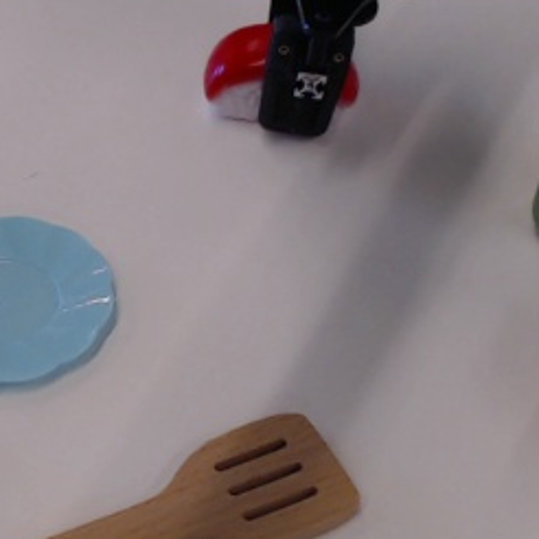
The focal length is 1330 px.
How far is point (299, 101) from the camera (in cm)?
50.9
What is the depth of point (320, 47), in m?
0.463
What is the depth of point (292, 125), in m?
0.518
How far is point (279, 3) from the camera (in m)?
0.528
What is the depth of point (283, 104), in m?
0.510
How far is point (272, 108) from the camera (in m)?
0.505
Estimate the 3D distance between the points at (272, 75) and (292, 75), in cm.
0.8
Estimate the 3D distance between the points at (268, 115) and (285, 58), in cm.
3.1
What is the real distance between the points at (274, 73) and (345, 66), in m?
0.026
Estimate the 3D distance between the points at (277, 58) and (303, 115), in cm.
3.5
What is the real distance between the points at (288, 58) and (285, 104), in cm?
2.9
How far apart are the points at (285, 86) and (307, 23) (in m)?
0.026
